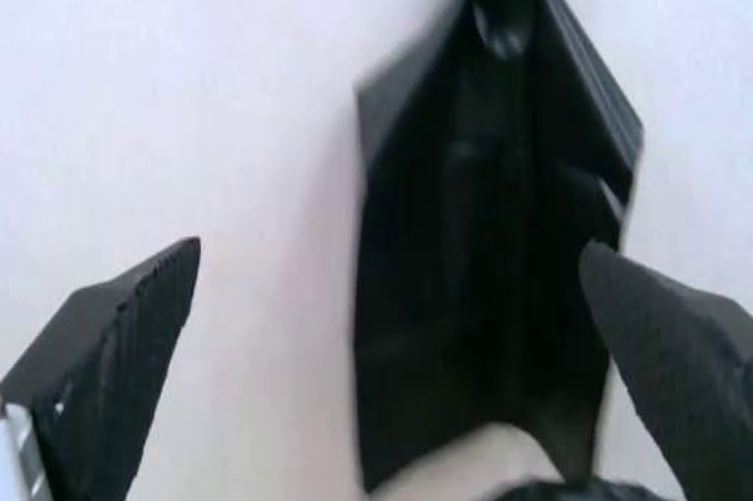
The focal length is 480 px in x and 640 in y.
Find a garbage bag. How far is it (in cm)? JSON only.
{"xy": [502, 133], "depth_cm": 44.9}
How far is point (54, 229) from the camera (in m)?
0.426
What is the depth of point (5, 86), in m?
0.399
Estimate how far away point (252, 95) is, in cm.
42.5
